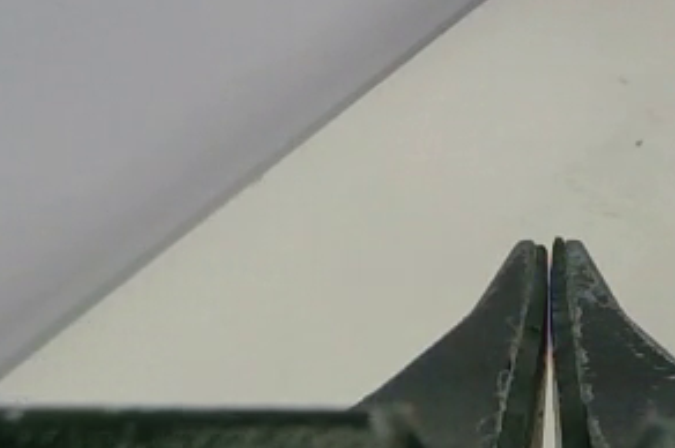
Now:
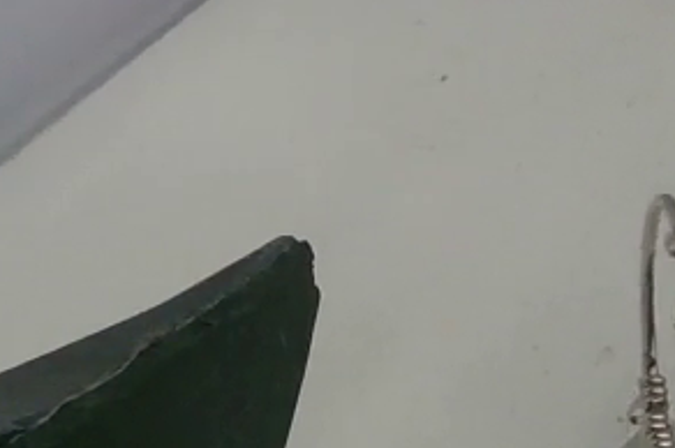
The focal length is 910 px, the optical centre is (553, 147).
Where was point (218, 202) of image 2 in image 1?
[418, 247]
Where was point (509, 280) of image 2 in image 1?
hidden
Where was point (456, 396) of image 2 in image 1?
out of view
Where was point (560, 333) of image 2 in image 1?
out of view
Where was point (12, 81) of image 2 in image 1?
[261, 114]
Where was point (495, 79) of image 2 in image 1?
out of view
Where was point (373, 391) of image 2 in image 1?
out of view
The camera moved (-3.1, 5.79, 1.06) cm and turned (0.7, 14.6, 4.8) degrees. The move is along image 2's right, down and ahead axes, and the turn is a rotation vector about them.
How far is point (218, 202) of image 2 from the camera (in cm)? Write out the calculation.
Same point in image 1: (418, 247)
Lens distortion: small
With the camera's turn undone = (418, 247) rotated by (-0.7, -14.6, -4.8) degrees = (176, 288)
Disparity in y = 288 - 202 = 86 px
Pixels from centre = 288 - 147 = 141 px
Depth = (focal length · move down - pixels from centre · move ahead) / disparity = (910 · 5.79 - 141 · 1.06) / 86 = (5268.9 - 149.46) / 86 = 5119.44 / 86 = 59.5 cm
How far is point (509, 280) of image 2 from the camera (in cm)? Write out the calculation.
Same point in image 1: hidden, so can't triangulate
Estimated depth ≈ 51.9 cm
